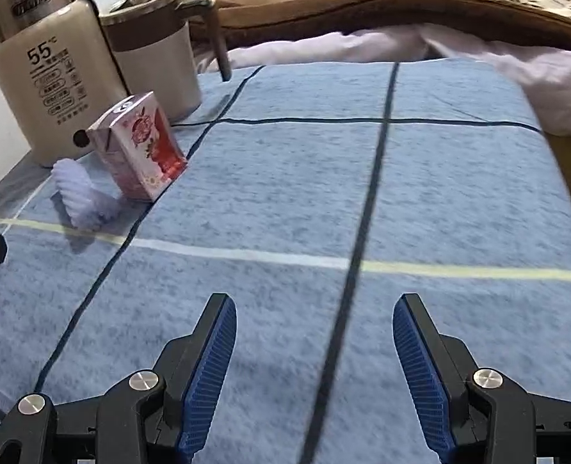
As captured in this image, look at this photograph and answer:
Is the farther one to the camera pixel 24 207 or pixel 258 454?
pixel 24 207

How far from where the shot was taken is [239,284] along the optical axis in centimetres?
22.1

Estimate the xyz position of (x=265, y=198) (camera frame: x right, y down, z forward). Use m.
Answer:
(-0.014, -0.023, 0.272)

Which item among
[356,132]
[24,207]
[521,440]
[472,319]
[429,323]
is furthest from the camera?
[24,207]

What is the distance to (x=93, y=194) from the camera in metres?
0.272

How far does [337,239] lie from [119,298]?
13.9cm

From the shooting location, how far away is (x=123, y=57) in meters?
0.337

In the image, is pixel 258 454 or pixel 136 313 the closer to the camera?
pixel 258 454

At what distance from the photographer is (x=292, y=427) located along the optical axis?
0.158m

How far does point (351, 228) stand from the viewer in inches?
9.13

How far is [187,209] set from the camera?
10.91 inches

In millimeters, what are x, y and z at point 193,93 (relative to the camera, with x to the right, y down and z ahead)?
(-99, -145, 391)

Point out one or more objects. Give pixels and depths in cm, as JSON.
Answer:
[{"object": "brown blanket", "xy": [538, 12], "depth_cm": 42.9}, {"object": "sleeve", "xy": [83, 196], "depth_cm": 26.9}, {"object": "carton", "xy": [141, 146], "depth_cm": 27.4}]

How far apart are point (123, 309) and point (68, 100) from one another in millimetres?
257

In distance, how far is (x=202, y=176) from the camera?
11.97 inches

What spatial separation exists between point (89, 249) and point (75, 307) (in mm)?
53

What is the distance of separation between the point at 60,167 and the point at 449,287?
0.329 meters

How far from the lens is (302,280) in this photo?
0.699ft
